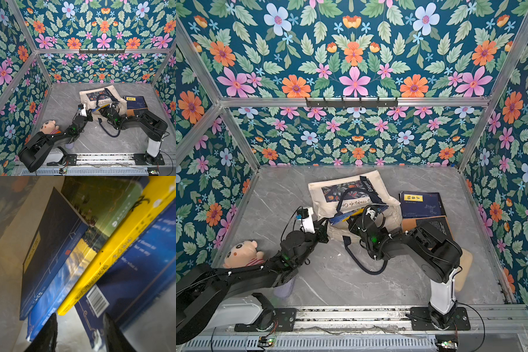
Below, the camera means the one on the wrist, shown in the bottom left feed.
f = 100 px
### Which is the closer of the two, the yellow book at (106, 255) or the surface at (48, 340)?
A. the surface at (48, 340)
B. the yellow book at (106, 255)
A.

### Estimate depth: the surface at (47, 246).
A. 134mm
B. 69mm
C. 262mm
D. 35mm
A.

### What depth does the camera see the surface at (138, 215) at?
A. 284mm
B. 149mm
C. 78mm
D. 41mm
C.

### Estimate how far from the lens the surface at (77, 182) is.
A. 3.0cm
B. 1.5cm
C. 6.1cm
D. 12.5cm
D.

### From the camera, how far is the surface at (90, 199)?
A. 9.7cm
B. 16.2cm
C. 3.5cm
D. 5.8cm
A.

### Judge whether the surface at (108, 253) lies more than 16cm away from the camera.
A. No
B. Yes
A.

